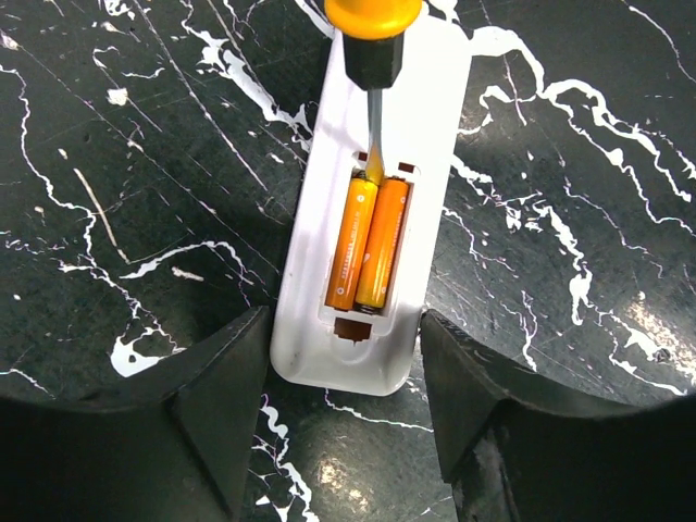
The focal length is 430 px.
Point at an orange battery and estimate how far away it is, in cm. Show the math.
Location: (385, 228)
Endpoints: (367, 310), (396, 179)
Size in the image = √((396 - 367)² + (310 - 179)²) = 134 px
Physical size ≈ 4.4 cm
Distance = focal length · physical size / size in the image = 430 · 4.4 / 134 = 14.1 cm
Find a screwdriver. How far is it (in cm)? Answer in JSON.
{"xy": [373, 26], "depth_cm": 8.4}
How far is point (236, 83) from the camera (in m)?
0.150
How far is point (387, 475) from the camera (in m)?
0.162
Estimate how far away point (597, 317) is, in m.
0.176
